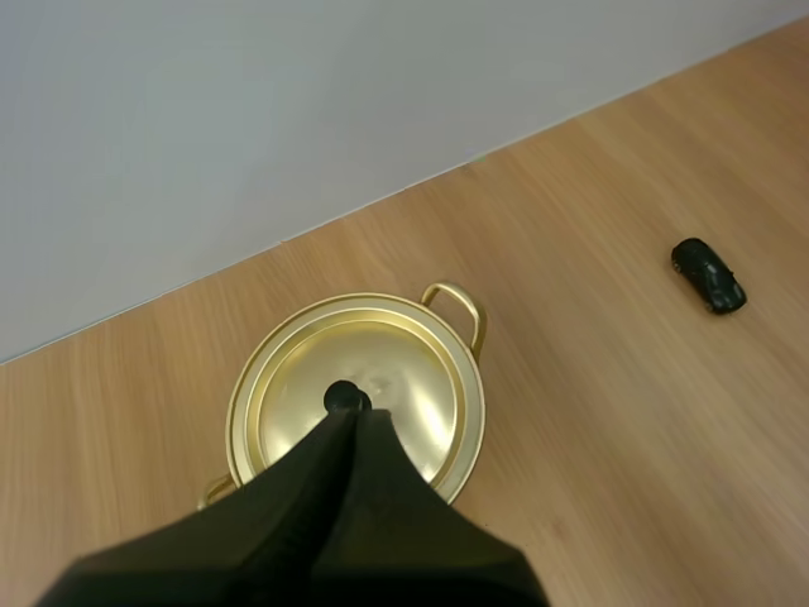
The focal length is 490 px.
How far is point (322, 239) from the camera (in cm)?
46.6
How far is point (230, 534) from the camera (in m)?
0.060
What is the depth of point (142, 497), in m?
0.374
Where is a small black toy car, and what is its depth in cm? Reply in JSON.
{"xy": [708, 273], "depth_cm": 38.2}
